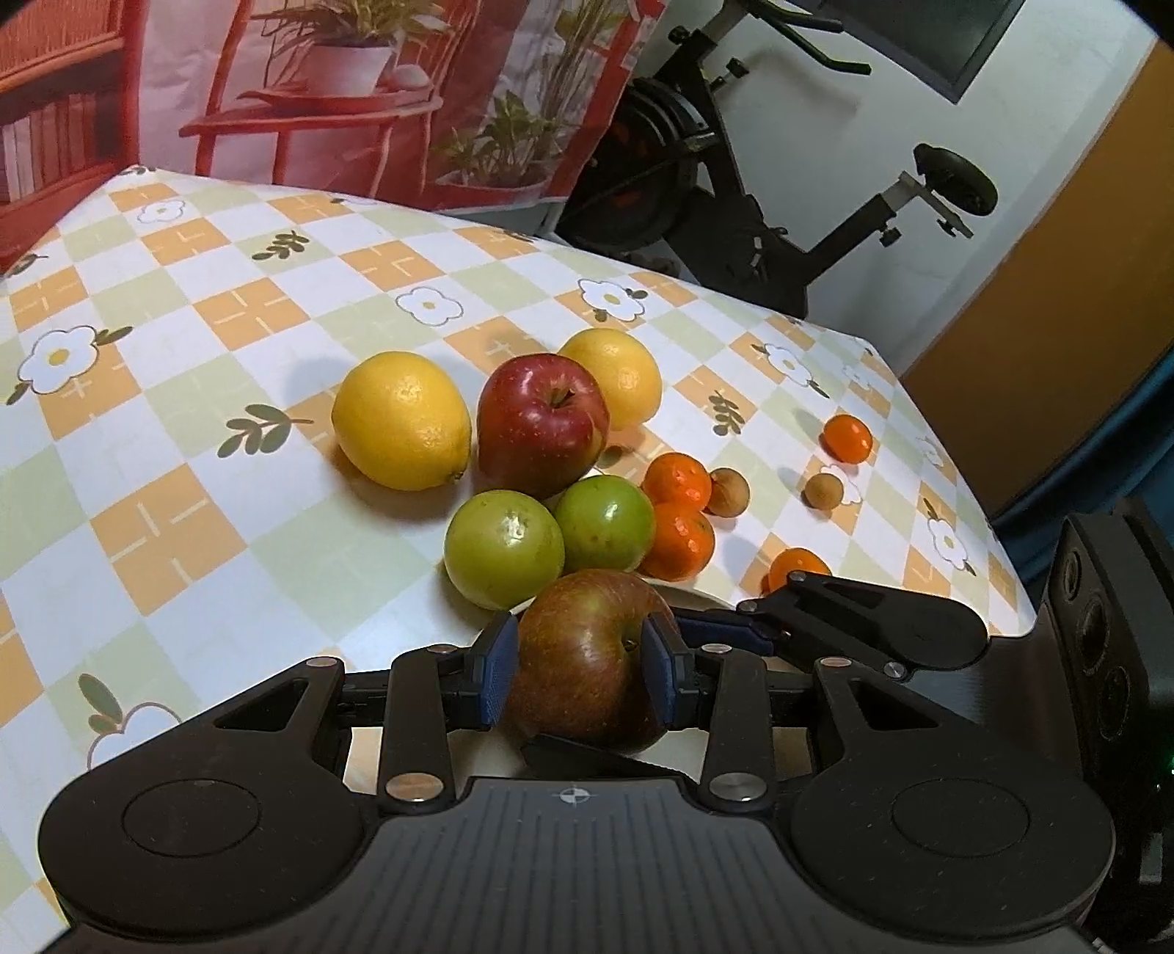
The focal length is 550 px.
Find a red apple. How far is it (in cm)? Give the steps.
Pixel: (541, 423)
Edges: (477, 406), (604, 443)
Span in pixels = sqrt((604 - 477)^2 + (443 - 406)^2) = 132 px
Real span ≈ 5.7 cm
Distance from the camera = focal length * real span / span in pixels = 550 * 5.7 / 132 = 23.8 cm
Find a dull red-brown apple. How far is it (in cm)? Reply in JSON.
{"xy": [588, 661], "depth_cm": 14.5}
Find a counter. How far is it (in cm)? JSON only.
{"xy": [184, 323], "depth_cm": 24.2}
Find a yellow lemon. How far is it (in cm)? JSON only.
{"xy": [400, 420], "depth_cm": 20.8}
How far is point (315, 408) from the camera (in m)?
0.25
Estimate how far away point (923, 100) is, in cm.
89.6
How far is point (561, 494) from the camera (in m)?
0.24
